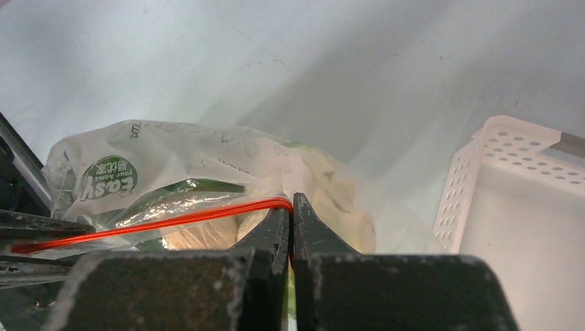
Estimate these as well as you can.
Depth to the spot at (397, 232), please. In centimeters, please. 32.9 cm, roughly.
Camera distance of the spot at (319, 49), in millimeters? I'd say 391 mm.
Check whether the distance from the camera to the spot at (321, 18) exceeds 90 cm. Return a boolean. false
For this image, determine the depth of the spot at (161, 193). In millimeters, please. 142 mm, roughly.
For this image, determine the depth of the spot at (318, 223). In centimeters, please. The spot at (318, 223) sits about 10.3 cm away.
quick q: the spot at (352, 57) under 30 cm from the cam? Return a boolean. false
